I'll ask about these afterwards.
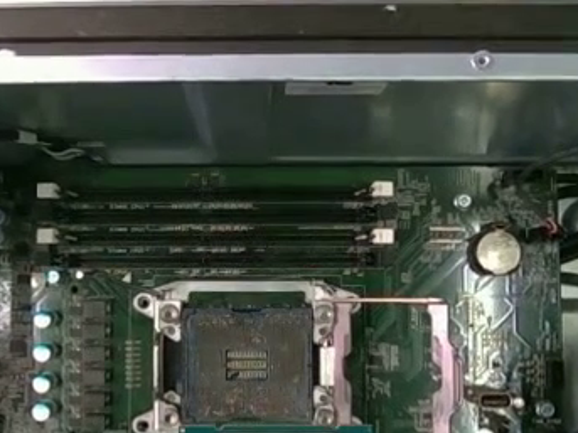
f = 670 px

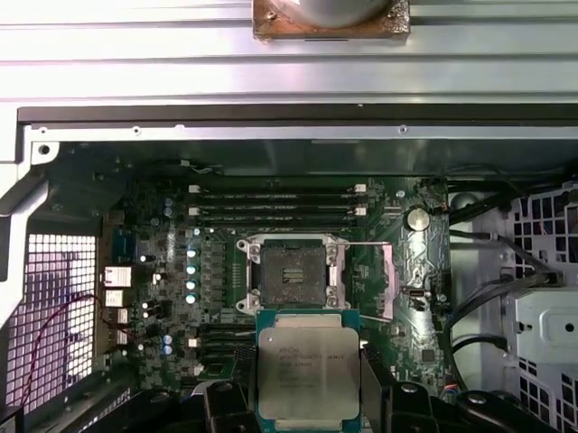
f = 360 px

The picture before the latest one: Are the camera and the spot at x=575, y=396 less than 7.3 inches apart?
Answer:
no
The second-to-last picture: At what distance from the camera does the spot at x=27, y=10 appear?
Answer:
The image puts the spot at x=27, y=10 at a depth of 6.4 inches.
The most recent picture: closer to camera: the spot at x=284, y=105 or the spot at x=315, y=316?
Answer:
The spot at x=284, y=105 and the spot at x=315, y=316 differ in depth, and the closer of them is the spot at x=315, y=316.
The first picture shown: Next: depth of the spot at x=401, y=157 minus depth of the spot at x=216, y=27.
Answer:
Along the optical axis, the spot at x=401, y=157 is offset behind the spot at x=216, y=27 by 5.7 inches.
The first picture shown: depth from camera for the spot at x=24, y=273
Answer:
The spot at x=24, y=273 is at a depth of 11.7 inches.
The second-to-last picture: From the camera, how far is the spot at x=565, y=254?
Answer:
The range from the camera to the spot at x=565, y=254 is 12.8 inches.
